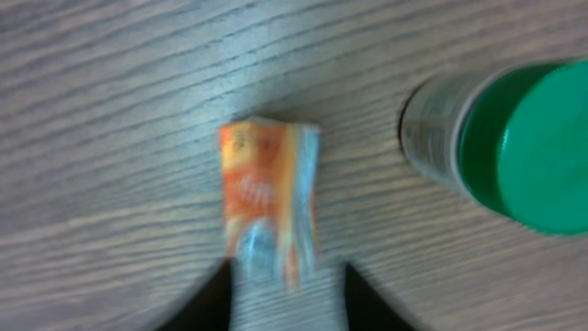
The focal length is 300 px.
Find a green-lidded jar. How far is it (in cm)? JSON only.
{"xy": [494, 120], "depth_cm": 10.8}
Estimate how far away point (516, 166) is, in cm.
10.5
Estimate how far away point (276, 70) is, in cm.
17.1
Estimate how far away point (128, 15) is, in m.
0.159
